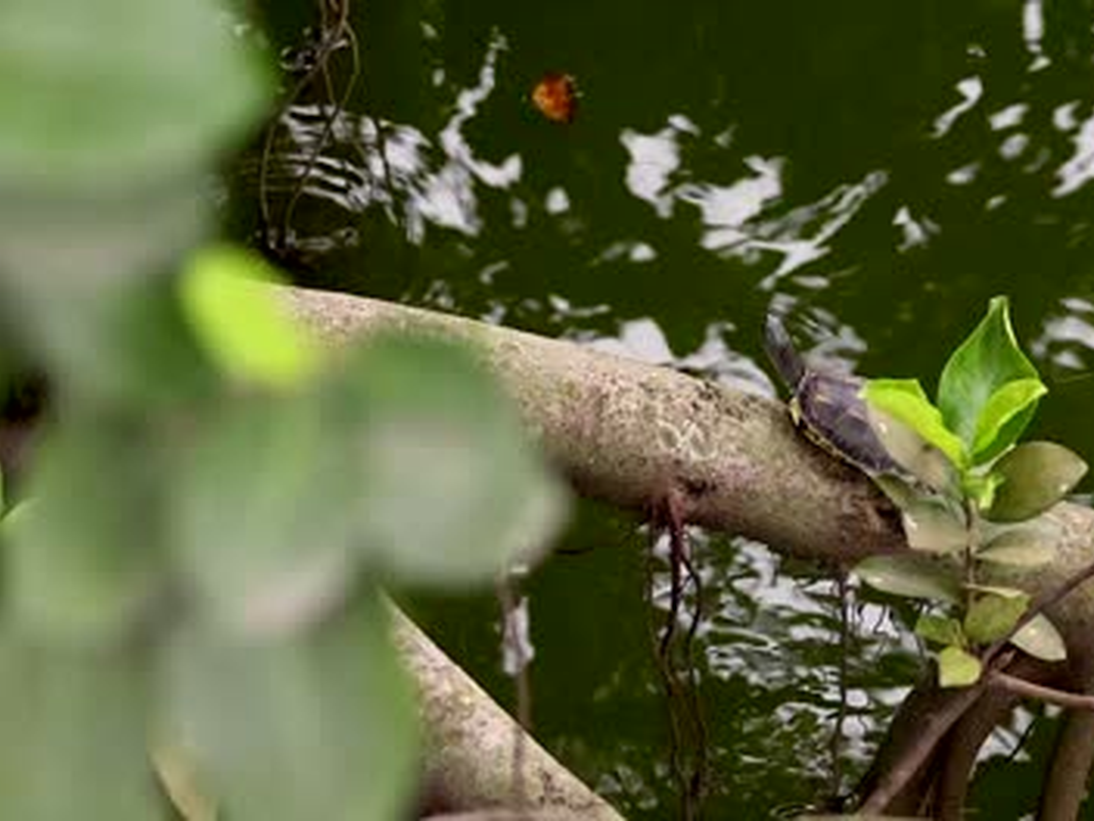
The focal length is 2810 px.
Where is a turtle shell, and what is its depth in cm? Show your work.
Pixel: (840, 421)
Endpoints: (803, 377), (884, 471)
Span in pixels = √((884 - 803)² + (471 - 377)²) = 124 px
Physical span ≈ 13.3 cm
Distance = focal length · physical span / span in pixels = 2810 · 13.3 / 124 = 301.4 cm
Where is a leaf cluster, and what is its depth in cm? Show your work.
Pixel: (971, 496)
Endpoints: (971, 682), (989, 306)
Span in pixels = √((989 - 971)² + (682 - 306)²) = 376 px
Physical span ≈ 37.0 cm
Distance = focal length · physical span / span in pixels = 2810 · 37.0 / 376 = 276.5 cm
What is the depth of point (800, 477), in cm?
303.8
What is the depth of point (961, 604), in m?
2.799
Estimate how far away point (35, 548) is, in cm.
139.4
